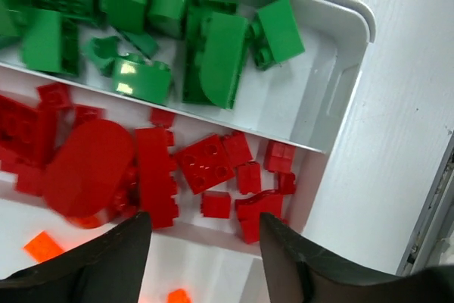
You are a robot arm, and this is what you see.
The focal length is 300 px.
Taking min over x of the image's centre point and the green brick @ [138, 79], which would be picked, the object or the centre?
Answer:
The object.
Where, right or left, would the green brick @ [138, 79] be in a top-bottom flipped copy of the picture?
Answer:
Left.
